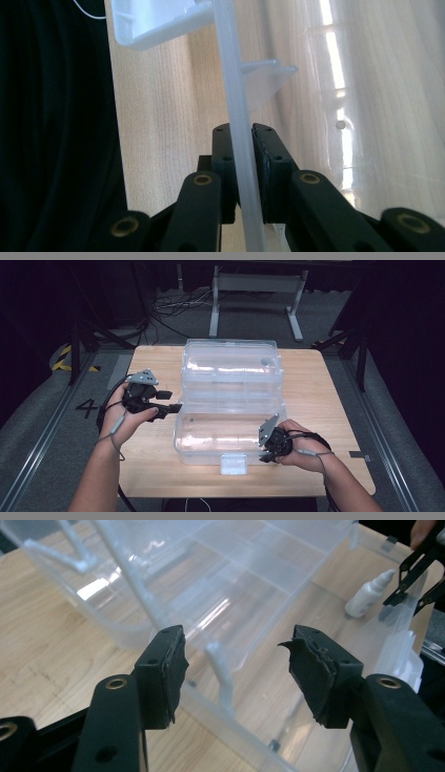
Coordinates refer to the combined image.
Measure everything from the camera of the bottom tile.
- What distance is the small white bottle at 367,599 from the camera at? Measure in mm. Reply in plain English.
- The small white bottle at 367,599 is at a depth of 329mm.
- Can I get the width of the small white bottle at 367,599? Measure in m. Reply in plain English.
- A gripper closing on the small white bottle at 367,599 needs an opening of about 0.029m.
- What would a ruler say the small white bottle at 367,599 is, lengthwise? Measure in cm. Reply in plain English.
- Judging from the image, the small white bottle at 367,599 is about 8.5cm long.
